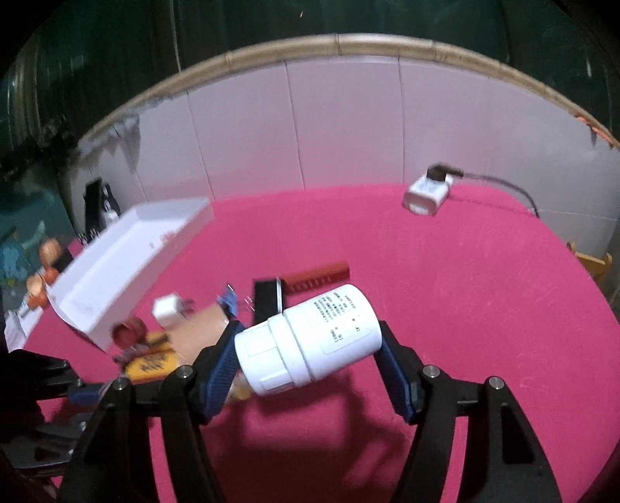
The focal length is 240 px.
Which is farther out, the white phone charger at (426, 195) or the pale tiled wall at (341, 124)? Probably the pale tiled wall.
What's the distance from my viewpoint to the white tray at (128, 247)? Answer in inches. About 15.1 in.
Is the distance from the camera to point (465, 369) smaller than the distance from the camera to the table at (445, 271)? yes
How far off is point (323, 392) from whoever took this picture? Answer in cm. Maybe 15.8 cm.
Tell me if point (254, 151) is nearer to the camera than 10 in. no
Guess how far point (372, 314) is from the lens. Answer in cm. 9.3 cm, roughly.
